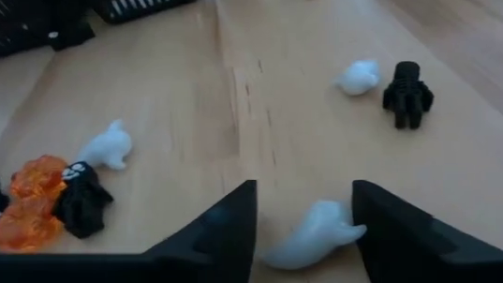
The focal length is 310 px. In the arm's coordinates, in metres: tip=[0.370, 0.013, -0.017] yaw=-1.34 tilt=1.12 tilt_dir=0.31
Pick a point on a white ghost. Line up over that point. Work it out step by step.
White ghost: at (325, 231)
Going straight down, the gripper lands at: (305, 202)
Offset right in the image ≈ 0.006 m
Offset up in the image ≈ -0.018 m
Image right, in the arm's axes = (cos(yaw), sin(yaw)) = (cos(-1.34), sin(-1.34)) = (0.229, -0.973)
Image up, in the arm's axes = (-sin(yaw), cos(yaw)) = (0.973, 0.229)
Move = offset right · image right + offset up · image up = 0.006 · (0.229, -0.973) + (-0.018) · (0.973, 0.229) = (-0.016, -0.010) m
Target = tip + move = (0.370, 0.013) + (-0.016, -0.010) = (0.354, 0.003) m
Distance to move = √((-0.016)² + (-0.010)²) = 0.019 m
Lined up already (within 0.02 m)? 0.019 < 0.02, so yes
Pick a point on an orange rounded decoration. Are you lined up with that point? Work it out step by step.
Orange rounded decoration: at (27, 227)
Going straight down, the gripper lands at: (305, 202)
Offset right in the image ≈ -0.106 m
Offset up in the image ≈ -0.007 m
Image right, in the arm's axes = (cos(yaw), sin(yaw)) = (cos(-1.34), sin(-1.34)) = (0.229, -0.973)
Image up, in the arm's axes = (-sin(yaw), cos(yaw)) = (0.973, 0.229)
Move = offset right · image right + offset up · image up = -0.106 · (0.229, -0.973) + (-0.007) · (0.973, 0.229) = (-0.031, 0.102) m
Target = tip + move = (0.370, 0.013) + (-0.031, 0.102) = (0.339, 0.115) m
Distance to move = √((-0.031)² + 0.102²) = 0.107 m
Lined up (within 0.02 m)? 0.107 ≥ 0.02, so no
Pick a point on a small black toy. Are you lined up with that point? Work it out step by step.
Small black toy: at (408, 96)
Going straight down, the gripper lands at: (305, 202)
Offset right in the image ≈ 0.046 m
Offset up in the image ≈ 0.040 m
Image right, in the arm's axes = (cos(yaw), sin(yaw)) = (cos(-1.34), sin(-1.34)) = (0.229, -0.973)
Image up, in the arm's axes = (-sin(yaw), cos(yaw)) = (0.973, 0.229)
Move = offset right · image right + offset up · image up = 0.046 · (0.229, -0.973) + 0.040 · (0.973, 0.229) = (0.049, -0.036) m
Target = tip + move = (0.370, 0.013) + (0.049, -0.036) = (0.419, -0.023) m
Distance to move = √(0.049² + (-0.036)²) = 0.061 m
Lined up (within 0.02 m)? 0.061 ≥ 0.02, so no
